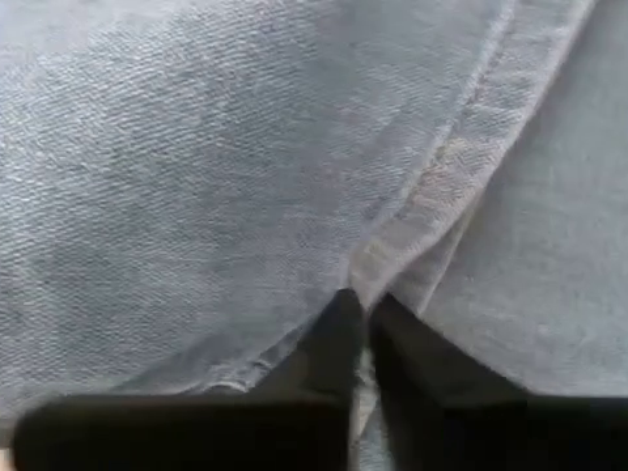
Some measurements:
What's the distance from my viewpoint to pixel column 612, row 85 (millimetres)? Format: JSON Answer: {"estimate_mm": 115}
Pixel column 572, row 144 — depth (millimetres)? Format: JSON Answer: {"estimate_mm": 117}
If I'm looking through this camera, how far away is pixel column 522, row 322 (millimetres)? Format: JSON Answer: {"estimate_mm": 123}
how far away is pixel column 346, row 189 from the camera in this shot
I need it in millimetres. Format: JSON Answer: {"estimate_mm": 106}
